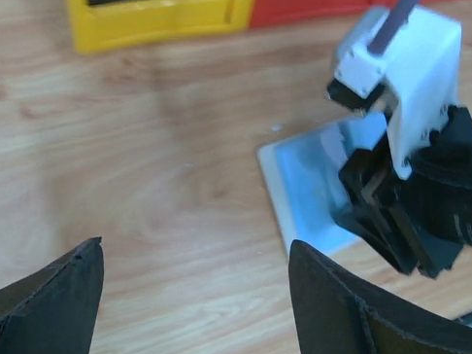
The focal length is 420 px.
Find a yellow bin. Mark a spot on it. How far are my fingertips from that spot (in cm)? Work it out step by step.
Where the fingertips would meet: pixel (194, 247), depth ≈ 14.9 cm
Yellow bin: pixel (132, 22), depth ≈ 26.0 cm
Ahead = object depth - fingertip depth = 26.0 - 14.9 = 11.1 cm
Right of the fingertips ≈ -4.0 cm
Down from the fingertips ≈ -12.6 cm
Distance = √(ahead² + right² + down²) = √(11.1² + (-4.0)² + (-12.6)²) = 17.3 cm
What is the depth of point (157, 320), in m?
0.308
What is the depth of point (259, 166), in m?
0.332
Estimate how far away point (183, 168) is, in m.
0.312
